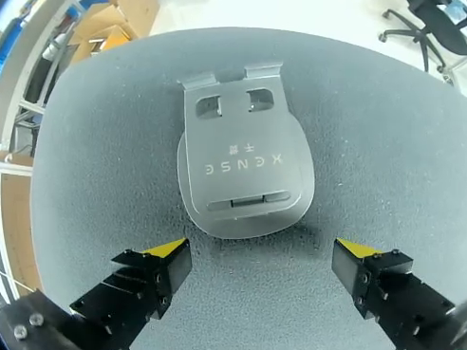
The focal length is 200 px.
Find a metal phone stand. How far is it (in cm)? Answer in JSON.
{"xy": [245, 162], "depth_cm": 10.4}
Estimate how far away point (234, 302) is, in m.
0.118
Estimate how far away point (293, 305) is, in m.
0.118
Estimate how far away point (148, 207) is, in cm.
12.3
